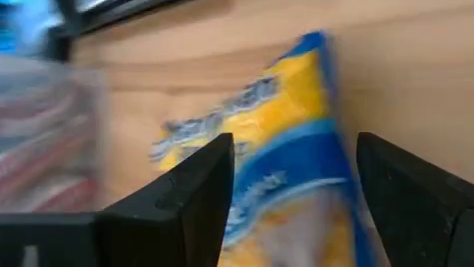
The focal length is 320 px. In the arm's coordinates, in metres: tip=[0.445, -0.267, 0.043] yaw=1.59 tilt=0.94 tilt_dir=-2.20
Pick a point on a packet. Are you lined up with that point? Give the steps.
Packet: pixel (271, 147)
Going straight down, the gripper lands at: (307, 144)
Offset right in the picture ≈ -0.013 m
Offset up in the picture ≈ -0.001 m
Picture right, in the arm's axes = (cos(yaw), sin(yaw)) = (cos(1.59), sin(1.59)) = (-0.019, 1.000)
Picture up, in the arm's axes = (-sin(yaw), cos(yaw)) = (-1.000, -0.019)
Move = offset right × picture right + offset up × picture up = -0.013 × (-0.019, 1.000) + (-0.001) × (-1.000, -0.019) = (0.001, -0.013) m
Target = tip + move = (0.445, -0.267) + (0.001, -0.013) = (0.446, -0.280) m
Length of the move = √(0.001² + (-0.013)²) = 0.013 m
Lined up (within 0.02 m)? 0.013 < 0.02, so yes
